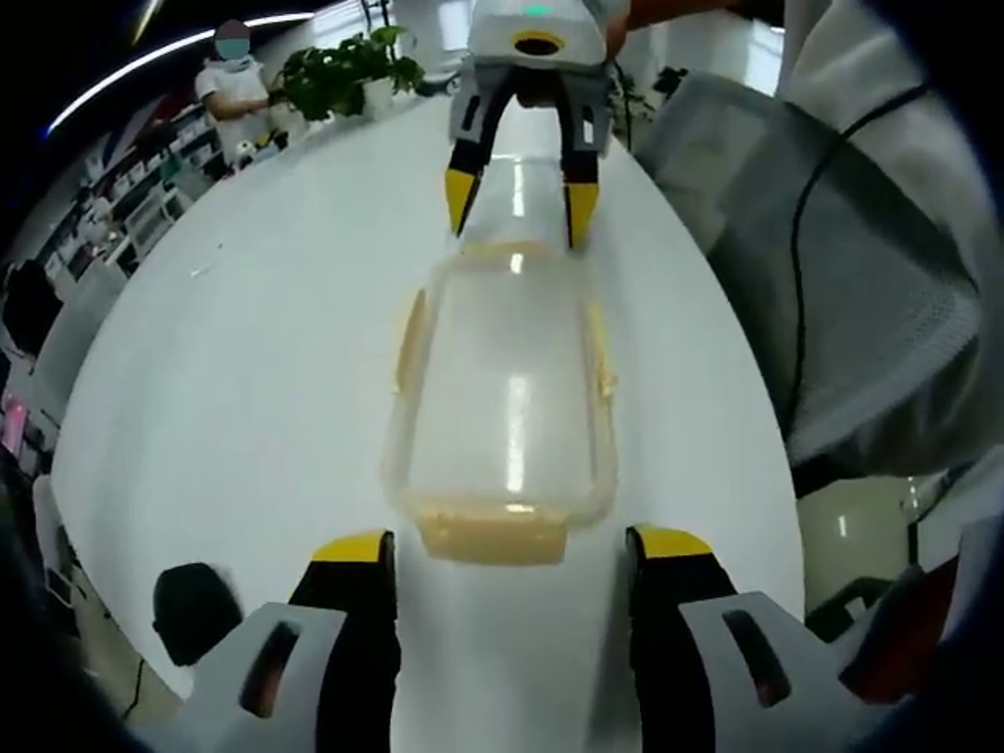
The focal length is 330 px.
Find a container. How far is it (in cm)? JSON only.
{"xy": [499, 458], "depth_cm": 15.8}
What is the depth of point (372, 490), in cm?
14.9
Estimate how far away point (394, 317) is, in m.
0.210
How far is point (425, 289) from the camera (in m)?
0.221
